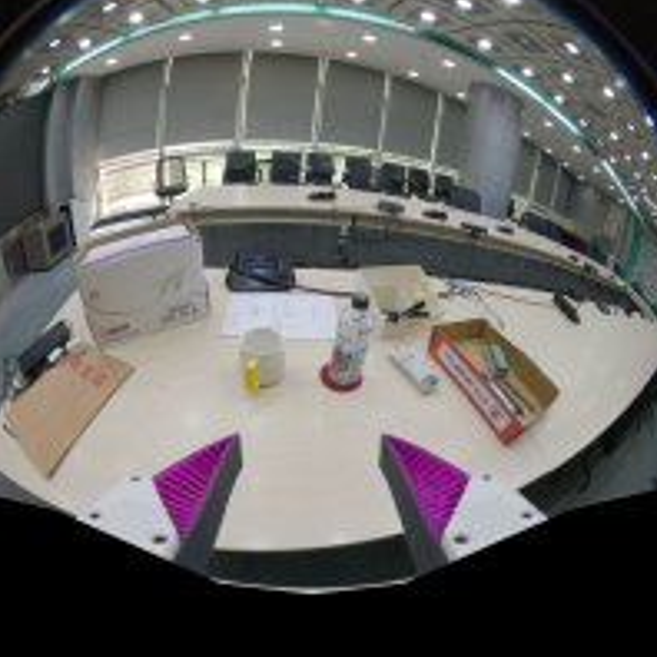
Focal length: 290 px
**Give an estimate of the distance between the pale counter at (x=306, y=426) and the white printer-like machine at (x=144, y=280). (Unit: centimetres)**
about 46.7 centimeters

**Hey, which is nearer the camera, the pale counter at (x=306, y=426) or the red label at (x=343, y=386)?**
the pale counter

**Would you say point (x=210, y=379) lies more than 90 centimeters from where the camera is?**
no

**Is point (x=280, y=283) at a shallower depth than point (x=111, y=250)?**
no

**In this picture, how far from the camera is point (x=509, y=137) (centimetres)?**
about 306.6 centimeters

**The white printer-like machine at (x=144, y=280) or point (x=81, y=214), farther from camera?**
point (x=81, y=214)

**Distance of the small yellow cup at (x=260, y=366) from the lens (centimetres)?**
about 52.3 centimeters

